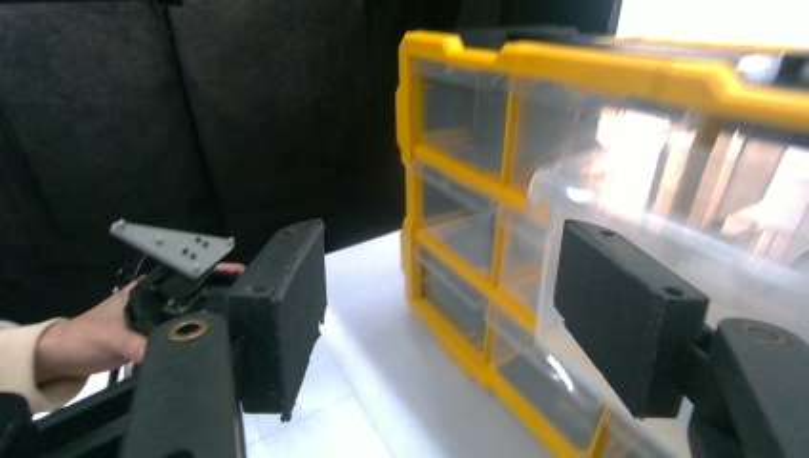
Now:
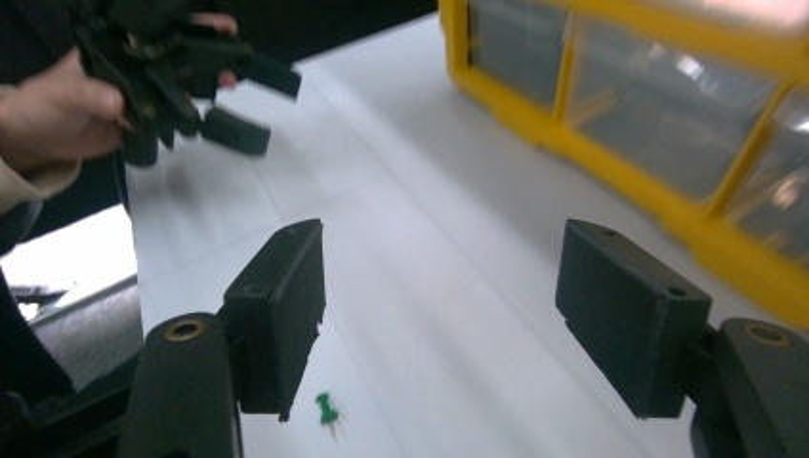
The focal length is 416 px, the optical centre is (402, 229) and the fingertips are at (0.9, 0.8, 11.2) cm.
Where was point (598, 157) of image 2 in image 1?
[513, 398]
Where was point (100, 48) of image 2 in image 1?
[147, 312]
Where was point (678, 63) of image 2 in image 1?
[549, 358]
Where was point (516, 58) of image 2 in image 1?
[455, 306]
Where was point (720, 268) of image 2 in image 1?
out of view
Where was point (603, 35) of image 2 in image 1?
[509, 326]
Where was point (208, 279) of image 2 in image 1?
out of view
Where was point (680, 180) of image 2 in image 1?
[567, 431]
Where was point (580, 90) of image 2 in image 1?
[500, 343]
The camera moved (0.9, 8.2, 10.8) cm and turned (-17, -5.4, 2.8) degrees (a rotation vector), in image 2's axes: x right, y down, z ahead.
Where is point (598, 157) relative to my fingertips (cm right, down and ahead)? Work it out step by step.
In image 1: (513, 398)
Lens distortion: small
Corrected for the turn = (513, 398) rotated by (17, 5.4, -2.8) degrees = (552, 263)
Shift in y = 263 - 157 = 106 px
Pixels from centre = 263 - 229 = 34 px
Depth = (focal length · move down - pixels from centre · move ahead) / shift = (416 · 8.2 - 34 · 10.8) / 106 = (3411.2 - 367.2) / 106 = 3044 / 106 = 28.7 cm
Right of the camera = (x - centre x) · depth / focal length = (598 - 402) · 28.7 / 416 = 13.5 cm
Down from the camera = (y - centre y) · depth / focal length = (157 - 229) · 28.7 / 416 = -5.0 cm
Offset = (right, down, depth) - fingertips = (13.5, -5.0, 28.7) - (0.9, 0.8, 11.2) = (12.6, -5.8, 17.5) cm
Between the fingers? no
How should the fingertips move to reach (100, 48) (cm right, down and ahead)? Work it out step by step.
In image 1: (147, 312)
Lens distortion: small
Corrected for the turn = (147, 312) rotated by (17, 5.4, -2.8) degrees = (203, 197)
Shift in y = 197 - 48 = 149 px
Pixels from centre = 197 - 229 = -32 px
Depth = (focal length · move down - pixels from centre · move ahead) / shift = (416 · 8.2 - (-32) · 10.8) / 149 = (3411.2 - (-345.6)) / 149 = 3756.8 / 149 = 25.2 cm
Right of the camera ≈ -18.6 cm
Down from the camera ≈ -11.1 cm
Offset = (right, down, depth) - fingertips = (-18.6, -11.1, 25.2) - (0.9, 0.8, 11.2) = (-19.5, -11.9, 14.0) cm
Between the fingers? no
